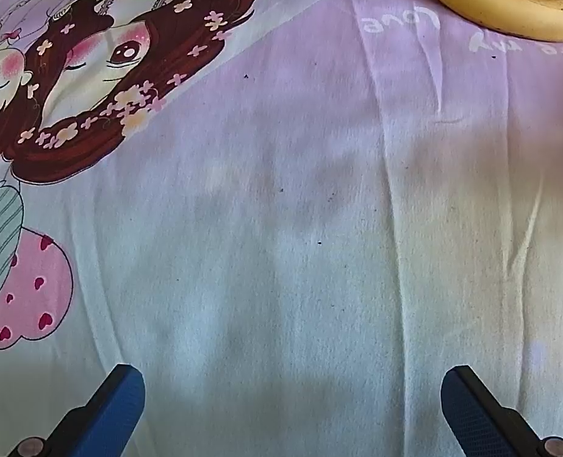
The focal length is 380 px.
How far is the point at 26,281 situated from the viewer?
0.15 m

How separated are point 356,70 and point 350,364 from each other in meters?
0.14

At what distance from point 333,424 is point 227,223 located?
3.58 inches

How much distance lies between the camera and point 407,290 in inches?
5.51

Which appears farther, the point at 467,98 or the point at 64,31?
the point at 64,31

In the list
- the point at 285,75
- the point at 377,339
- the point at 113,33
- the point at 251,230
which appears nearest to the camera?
the point at 377,339

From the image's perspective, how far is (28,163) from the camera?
18.3 centimetres

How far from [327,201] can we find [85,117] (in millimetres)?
148

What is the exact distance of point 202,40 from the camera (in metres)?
0.20

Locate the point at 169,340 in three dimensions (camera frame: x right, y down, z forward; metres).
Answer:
(-0.045, 0.044, 0.140)

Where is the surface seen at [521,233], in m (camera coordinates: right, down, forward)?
(0.108, 0.000, 0.144)

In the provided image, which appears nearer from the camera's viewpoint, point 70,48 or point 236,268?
point 236,268

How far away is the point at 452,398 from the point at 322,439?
0.05 metres

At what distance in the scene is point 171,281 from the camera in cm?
14.9

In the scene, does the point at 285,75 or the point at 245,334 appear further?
the point at 285,75

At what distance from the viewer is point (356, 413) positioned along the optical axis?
12.4 centimetres

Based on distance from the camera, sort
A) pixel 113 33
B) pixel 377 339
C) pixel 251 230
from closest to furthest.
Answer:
pixel 377 339, pixel 251 230, pixel 113 33

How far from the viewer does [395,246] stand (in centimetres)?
14.7

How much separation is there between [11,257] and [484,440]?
218 mm

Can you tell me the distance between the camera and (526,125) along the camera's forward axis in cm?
16.5

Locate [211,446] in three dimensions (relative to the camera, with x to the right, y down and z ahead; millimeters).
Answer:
(-27, 82, 123)

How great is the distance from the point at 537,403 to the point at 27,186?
276 mm

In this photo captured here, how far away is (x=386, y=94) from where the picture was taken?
0.17m
